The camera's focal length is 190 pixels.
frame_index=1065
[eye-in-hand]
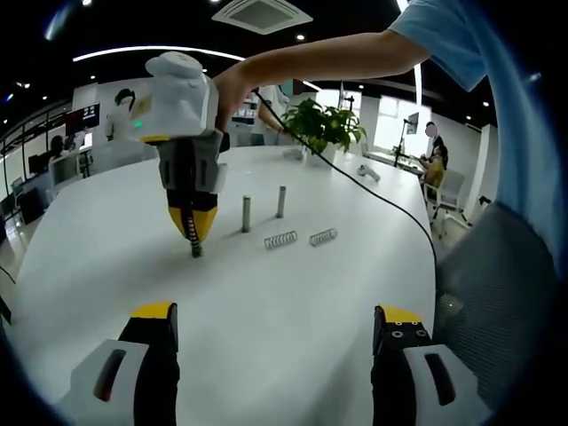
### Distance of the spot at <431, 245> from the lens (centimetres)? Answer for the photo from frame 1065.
30.7 centimeters

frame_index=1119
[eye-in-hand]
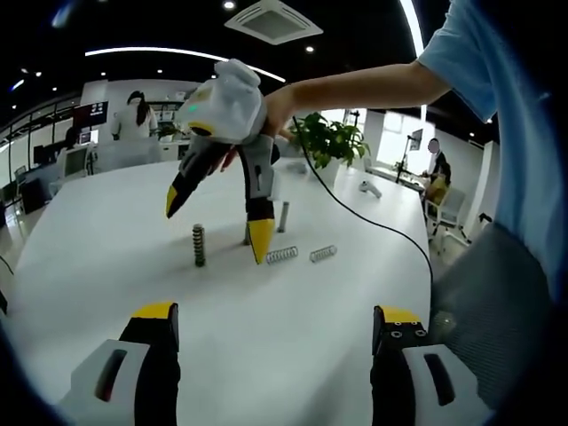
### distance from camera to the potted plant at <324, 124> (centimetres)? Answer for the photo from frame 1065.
72.7 centimeters

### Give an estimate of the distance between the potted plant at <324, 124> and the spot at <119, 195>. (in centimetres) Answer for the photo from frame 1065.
80.7 centimeters

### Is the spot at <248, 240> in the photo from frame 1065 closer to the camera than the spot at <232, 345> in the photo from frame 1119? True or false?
false

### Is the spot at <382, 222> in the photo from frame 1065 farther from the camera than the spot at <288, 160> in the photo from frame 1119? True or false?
false

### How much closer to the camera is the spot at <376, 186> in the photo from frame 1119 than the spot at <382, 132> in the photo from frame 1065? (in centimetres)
334.4 centimeters

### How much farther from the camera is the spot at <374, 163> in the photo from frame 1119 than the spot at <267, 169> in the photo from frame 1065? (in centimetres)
425.7 centimeters

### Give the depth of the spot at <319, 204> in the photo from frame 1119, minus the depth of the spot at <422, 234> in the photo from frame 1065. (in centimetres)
19.5 centimeters

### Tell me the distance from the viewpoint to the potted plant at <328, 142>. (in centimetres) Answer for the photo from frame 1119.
76.4 centimeters

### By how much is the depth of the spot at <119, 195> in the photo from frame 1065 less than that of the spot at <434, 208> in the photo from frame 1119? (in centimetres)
161.7 centimeters

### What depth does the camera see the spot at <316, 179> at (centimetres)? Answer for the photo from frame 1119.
88.9 centimeters

